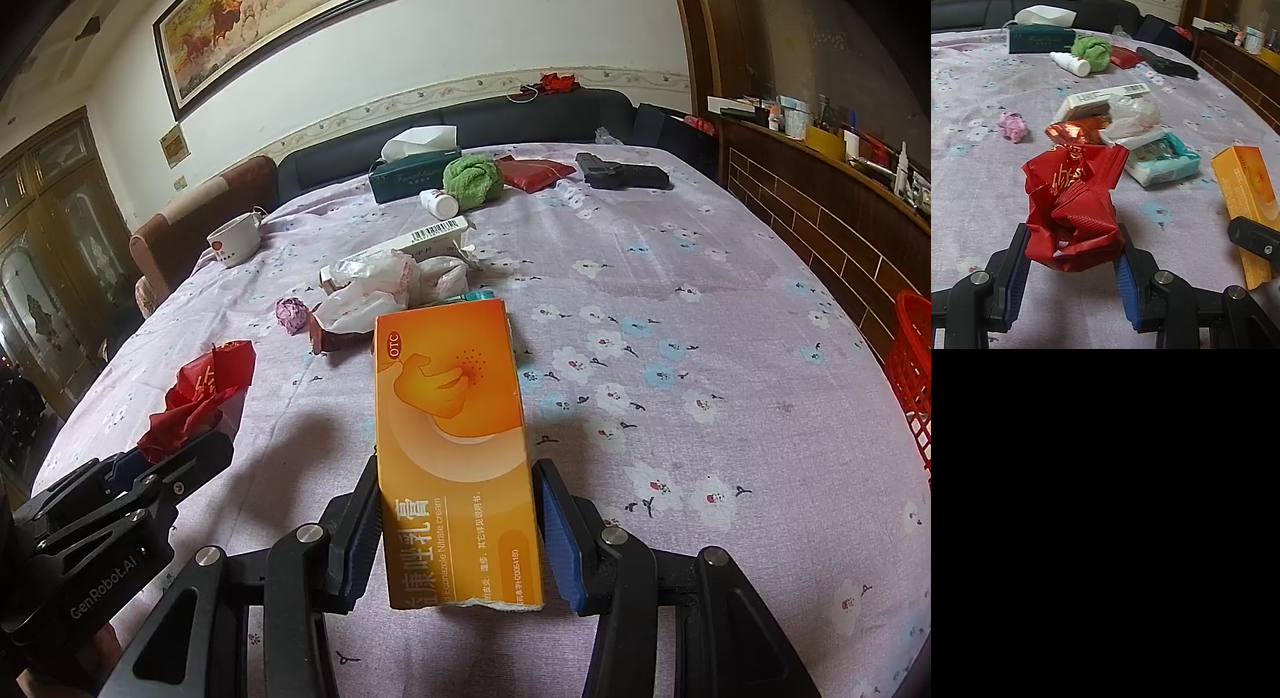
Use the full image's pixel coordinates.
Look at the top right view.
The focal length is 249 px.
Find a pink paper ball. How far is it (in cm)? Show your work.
Pixel: (1013, 126)
Edge pixels: (1006, 138), (1020, 114)
Apparent size = √((1020 − 1006)² + (138 − 114)²) = 28 px
Physical size ≈ 2.7 cm
Depth = focal length × physical size ÷ apparent size = 249 × 2.7 ÷ 28 = 24.0 cm
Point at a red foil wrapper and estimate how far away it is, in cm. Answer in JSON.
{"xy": [1077, 133], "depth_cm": 21.5}
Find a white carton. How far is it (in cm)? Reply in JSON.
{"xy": [1101, 97], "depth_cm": 23.5}
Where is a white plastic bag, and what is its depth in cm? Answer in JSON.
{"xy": [1132, 117], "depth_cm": 19.4}
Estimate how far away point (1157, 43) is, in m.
1.22
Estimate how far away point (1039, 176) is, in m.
0.12
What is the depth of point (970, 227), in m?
0.16
